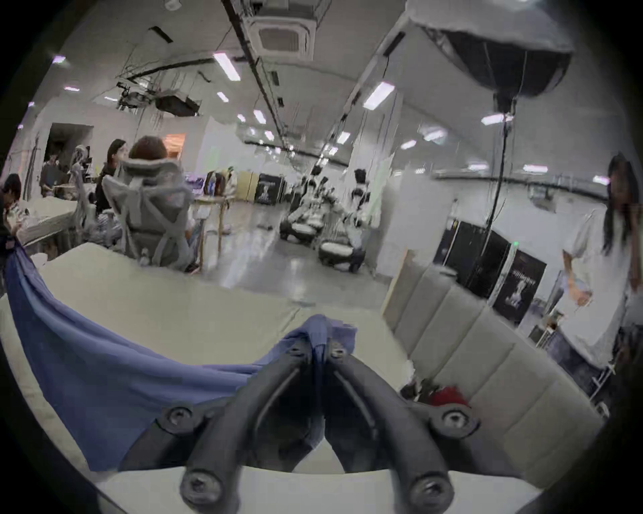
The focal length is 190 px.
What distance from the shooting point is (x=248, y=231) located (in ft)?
11.719

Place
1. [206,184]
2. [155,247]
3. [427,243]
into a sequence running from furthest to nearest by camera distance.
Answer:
[427,243], [206,184], [155,247]

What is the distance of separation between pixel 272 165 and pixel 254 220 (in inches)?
122.57

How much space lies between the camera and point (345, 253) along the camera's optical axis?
2.769 meters

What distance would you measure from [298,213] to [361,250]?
144.7 centimetres

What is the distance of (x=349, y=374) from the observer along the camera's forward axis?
0.071m

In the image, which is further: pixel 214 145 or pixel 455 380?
pixel 214 145

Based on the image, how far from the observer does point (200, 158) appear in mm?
4851

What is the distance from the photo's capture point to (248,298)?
80.6 cm

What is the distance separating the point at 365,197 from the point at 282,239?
1807 millimetres

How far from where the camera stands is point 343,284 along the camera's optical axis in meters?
2.425

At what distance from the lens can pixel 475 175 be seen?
4862 millimetres

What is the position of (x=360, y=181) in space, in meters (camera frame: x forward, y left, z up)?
(2.658, -0.575, 1.126)

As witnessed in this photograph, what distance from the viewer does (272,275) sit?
2.162 meters

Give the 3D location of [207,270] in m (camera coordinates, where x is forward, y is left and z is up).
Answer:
(1.811, 1.223, -0.143)

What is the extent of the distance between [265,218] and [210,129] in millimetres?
3918

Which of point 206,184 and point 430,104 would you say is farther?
point 430,104

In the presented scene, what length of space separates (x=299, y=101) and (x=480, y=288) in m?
7.736

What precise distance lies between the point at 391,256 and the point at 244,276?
218.9 cm

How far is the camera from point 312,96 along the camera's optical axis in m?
4.978

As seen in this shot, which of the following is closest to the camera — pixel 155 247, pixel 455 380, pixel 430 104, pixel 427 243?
pixel 455 380

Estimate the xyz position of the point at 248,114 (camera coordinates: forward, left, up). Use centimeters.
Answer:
(541.1, 270.2, 528.1)

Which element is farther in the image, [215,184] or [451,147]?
[451,147]
